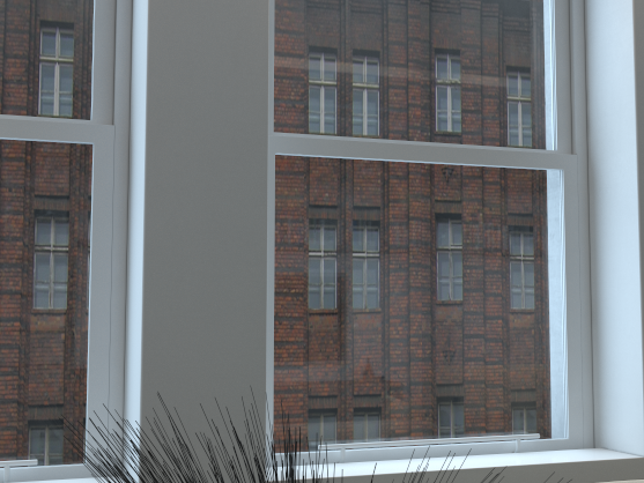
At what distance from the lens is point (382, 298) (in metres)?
3.81

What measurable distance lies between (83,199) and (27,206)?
0.18 m

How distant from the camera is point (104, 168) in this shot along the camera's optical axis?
3499 millimetres

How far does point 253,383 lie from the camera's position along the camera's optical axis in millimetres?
3284

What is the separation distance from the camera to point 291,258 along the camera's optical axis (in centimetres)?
370

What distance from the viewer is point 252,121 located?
334cm

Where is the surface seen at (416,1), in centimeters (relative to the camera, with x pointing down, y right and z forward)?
(-94, 37, 398)

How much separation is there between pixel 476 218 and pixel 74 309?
154 cm

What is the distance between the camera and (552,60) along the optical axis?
4.16 meters

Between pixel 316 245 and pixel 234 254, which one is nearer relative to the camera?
pixel 234 254

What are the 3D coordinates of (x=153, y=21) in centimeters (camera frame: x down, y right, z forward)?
(-70, -53, 325)

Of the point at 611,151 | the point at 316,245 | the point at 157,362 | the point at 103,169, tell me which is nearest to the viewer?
the point at 157,362

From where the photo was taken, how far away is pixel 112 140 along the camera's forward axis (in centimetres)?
351

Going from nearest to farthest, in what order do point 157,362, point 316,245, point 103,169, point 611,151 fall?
point 157,362, point 103,169, point 316,245, point 611,151

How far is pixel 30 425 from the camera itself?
11.1 feet

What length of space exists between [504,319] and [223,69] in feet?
4.88

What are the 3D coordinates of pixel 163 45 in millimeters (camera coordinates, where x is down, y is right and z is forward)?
(-622, -501, 3257)

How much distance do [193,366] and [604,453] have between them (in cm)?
164

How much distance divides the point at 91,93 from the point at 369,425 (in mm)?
1541

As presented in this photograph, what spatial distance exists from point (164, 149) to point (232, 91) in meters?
0.30

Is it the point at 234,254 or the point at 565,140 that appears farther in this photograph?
the point at 565,140

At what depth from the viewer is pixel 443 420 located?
3857 mm
